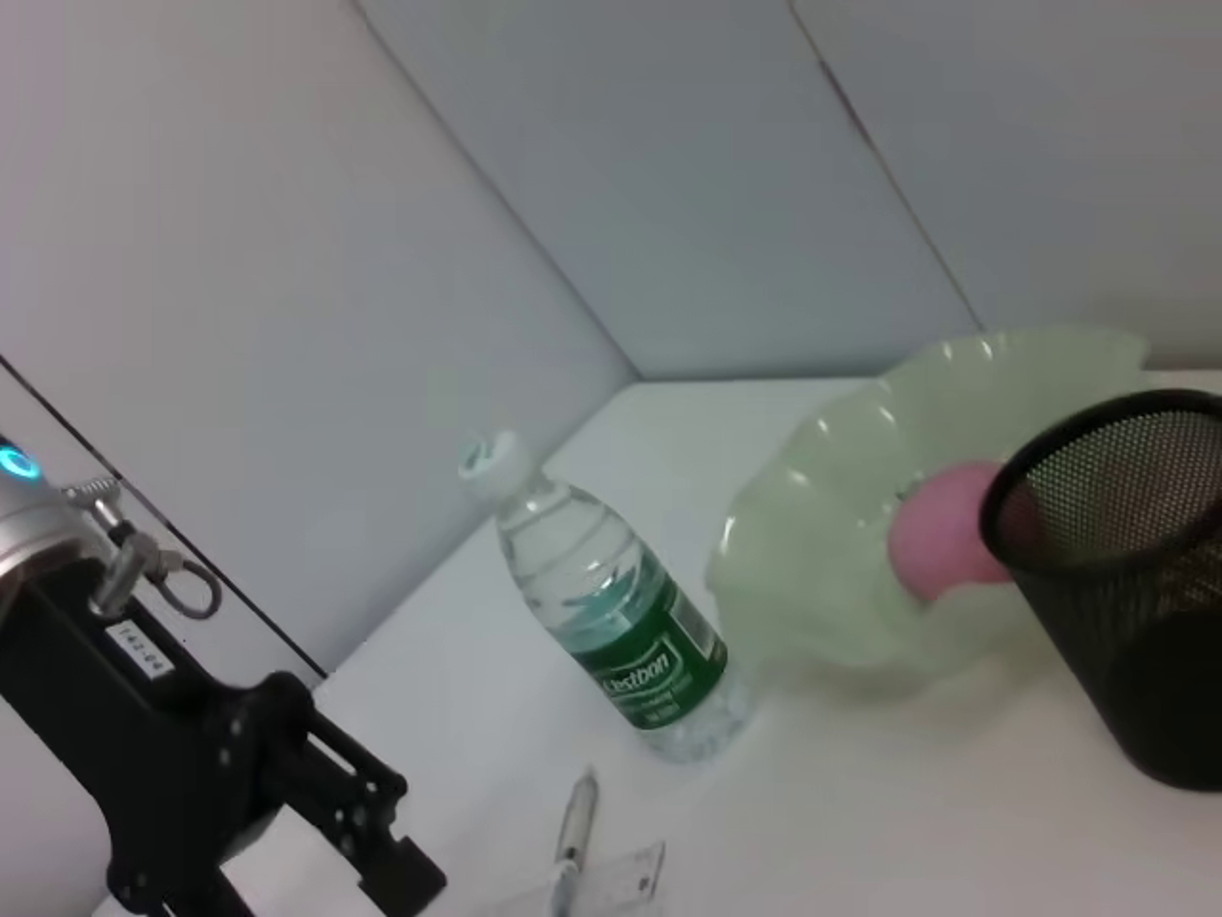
1. Tell me the x, y and z of the bottle as seen from the camera, in millimetres, with x right, y down, z forward.
(-12, 55, 505)
